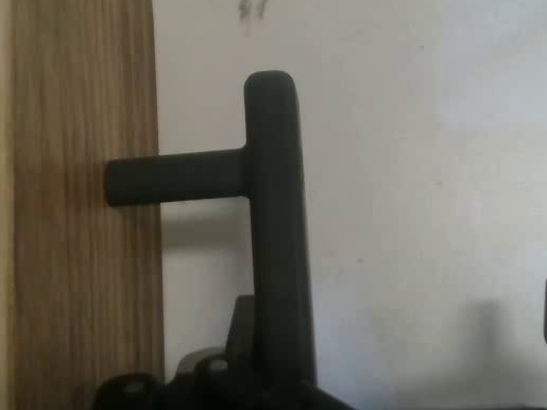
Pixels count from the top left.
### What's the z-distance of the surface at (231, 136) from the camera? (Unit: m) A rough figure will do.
Somewhere near 0.25 m.

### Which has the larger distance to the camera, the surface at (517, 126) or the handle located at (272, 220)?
The surface at (517, 126), it's more distant.

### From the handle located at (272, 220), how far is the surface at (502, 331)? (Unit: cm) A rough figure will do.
Roughly 12 cm in a straight line.

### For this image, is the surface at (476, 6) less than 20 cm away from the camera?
No.

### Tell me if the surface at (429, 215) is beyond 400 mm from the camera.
No.

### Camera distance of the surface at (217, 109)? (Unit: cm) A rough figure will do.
26 cm or so.

